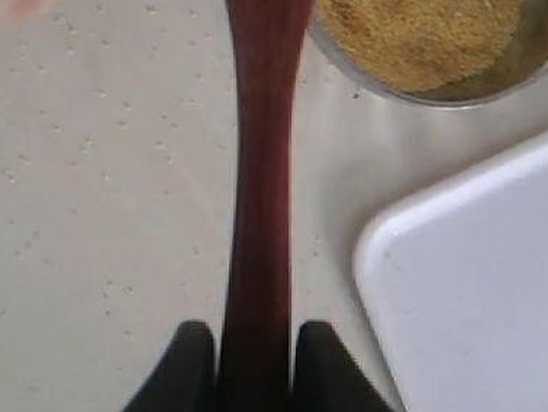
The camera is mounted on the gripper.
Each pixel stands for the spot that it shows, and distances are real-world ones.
Q1. Give me the direct distance from point (516, 145) to point (458, 334). A rough figure will do.
A1. 10 centimeters

Q2. In terms of distance from the camera, does point (250, 28) exceed point (458, 334)?
A2. no

Q3. What distance is point (516, 145) from the camera at? A rough figure will do.
A3. 37 centimeters

Q4. So how far away from us is point (338, 390) in this picture? A rough figure will do.
A4. 9 centimeters

Q5. Compare the depth of point (251, 176) and point (209, 31); which is closer to the camera?
A5. point (251, 176)

Q6. Estimate how far from the lens point (405, 316) is. A rough figure will do.
A6. 37 centimeters

Q7. Please give distance of point (209, 31) from point (250, 28). A rough figure will do.
A7. 23 centimeters

